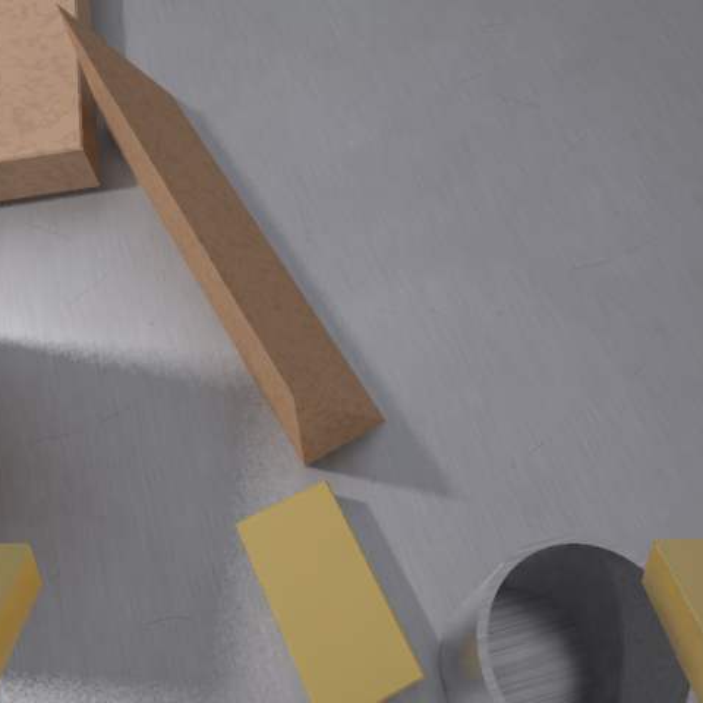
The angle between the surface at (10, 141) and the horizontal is 0 deg.
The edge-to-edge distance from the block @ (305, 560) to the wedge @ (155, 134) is 1 centimeter.
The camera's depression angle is 63 deg.
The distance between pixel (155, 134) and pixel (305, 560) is 14 centimeters.
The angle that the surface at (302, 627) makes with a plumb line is 90 deg.
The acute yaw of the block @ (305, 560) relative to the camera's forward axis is 28 deg.
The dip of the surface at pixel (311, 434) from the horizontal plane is 90 deg.
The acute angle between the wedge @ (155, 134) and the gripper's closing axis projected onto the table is 60 deg.
